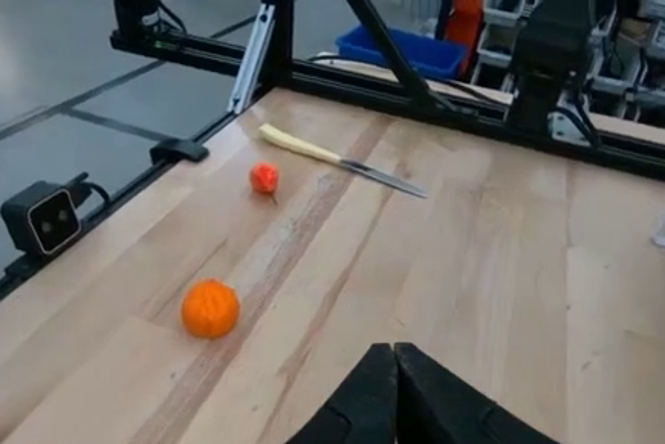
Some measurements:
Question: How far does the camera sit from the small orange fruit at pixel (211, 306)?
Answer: I'd estimate 35.2 centimetres.

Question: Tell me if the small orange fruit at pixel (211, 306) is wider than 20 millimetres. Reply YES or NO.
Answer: YES.

